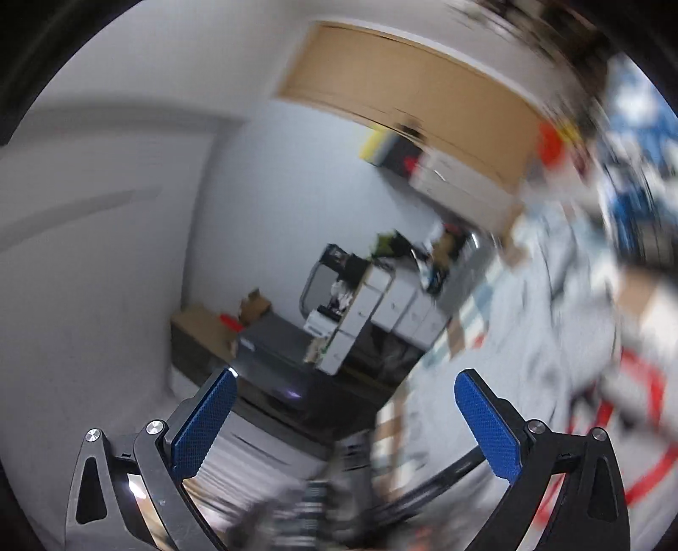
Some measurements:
From where this photo was taken, how far away is the wooden door at <411, 91> (feet)? Use a full sentence.
From the lens, the wooden door at <411, 91> is about 4.7 feet away.
Estimate depth: the spot at <436, 155>. In feet, please. Use a full sentence.
The estimated depth of the spot at <436, 155> from the camera is 3.9 feet.
Determine the distance from the wooden door at <411, 91> to the spot at <523, 442>. In feet, please. Use a full sentence.
From the wooden door at <411, 91> to the spot at <523, 442> it is 6.9 feet.
between the spot at <197, 429> and the spot at <205, 368> which is further from camera
Use a full sentence.
Of the spot at <197, 429> and the spot at <205, 368>, the one with the larger depth is the spot at <205, 368>.
